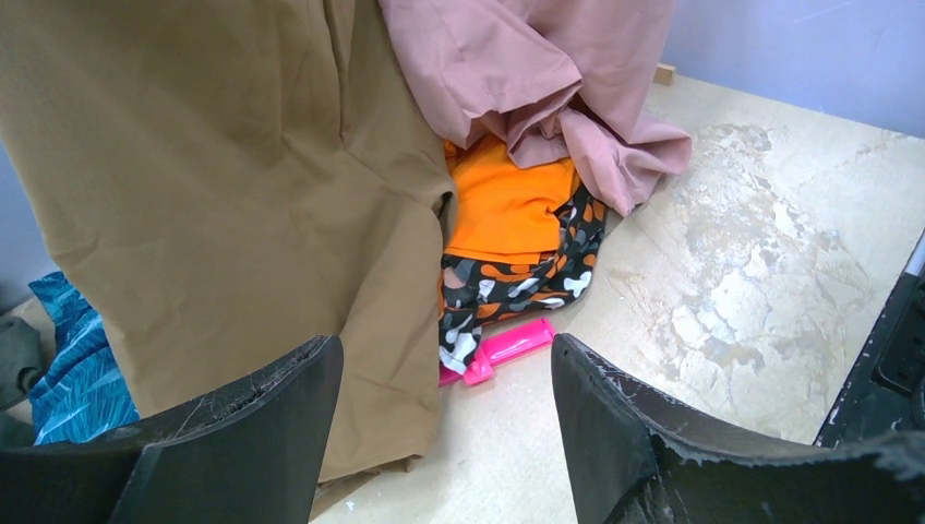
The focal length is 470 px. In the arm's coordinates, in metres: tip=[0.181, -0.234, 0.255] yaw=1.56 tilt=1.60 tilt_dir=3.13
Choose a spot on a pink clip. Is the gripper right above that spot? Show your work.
Pink clip: at (525, 338)
Where the gripper would land: below the picture
Gap right in the picture ~ 0.028 m
Gap up in the picture ~ 0.158 m
Picture right, in the arm's axes = (cos(yaw), sin(yaw)) = (cos(1.56), sin(1.56)) = (0.011, 1.000)
Picture up, in the arm's axes = (-sin(yaw), cos(yaw)) = (-1.000, 0.011)
Move = gap right * picture right + gap up * picture up = 0.028 * (0.011, 1.000) + 0.158 * (-1.000, 0.011) = (-0.158, 0.030) m
New position = tip + move = (0.181, -0.234) + (-0.158, 0.030) = (0.023, -0.204) m
Distance to move = sqrt((-0.158)**2 + 0.030**2) = 0.161 m
Lined up (within 0.02 m)? 0.161 >= 0.02, so no
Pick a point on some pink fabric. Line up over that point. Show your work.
Pink fabric: at (499, 57)
Where the gripper would land: below the picture
Gap right in the picture ~ 0.029 m
Gap up in the picture ~ 0.354 m
Picture right, in the arm's axes = (cos(yaw), sin(yaw)) = (cos(1.56), sin(1.56)) = (0.011, 1.000)
Picture up, in the arm's axes = (-sin(yaw), cos(yaw)) = (-1.000, 0.011)
Move = gap right * picture right + gap up * picture up = 0.029 * (0.011, 1.000) + 0.354 * (-1.000, 0.011) = (-0.354, 0.033) m
New position = tip + move = (0.181, -0.234) + (-0.354, 0.033) = (-0.173, -0.201) m
Distance to move = sqrt((-0.354)**2 + 0.033**2) = 0.356 m
Lined up already (within 0.02 m)? 0.356 >= 0.02, so no
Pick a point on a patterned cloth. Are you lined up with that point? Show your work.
Patterned cloth: at (505, 289)
Where the gripper would land: below the picture
Gap right in the picture ~ 0.015 m
Gap up in the picture ~ 0.197 m
Picture right, in the arm's axes = (cos(yaw), sin(yaw)) = (cos(1.56), sin(1.56)) = (0.011, 1.000)
Picture up, in the arm's axes = (-sin(yaw), cos(yaw)) = (-1.000, 0.011)
Move = gap right * picture right + gap up * picture up = 0.015 * (0.011, 1.000) + 0.197 * (-1.000, 0.011) = (-0.197, 0.017) m
New position = tip + move = (0.181, -0.234) + (-0.197, 0.017) = (-0.016, -0.217) m
Distance to move = sqrt((-0.197)**2 + 0.017**2) = 0.198 m
Lined up (within 0.02 m)? 0.198 >= 0.02, so no
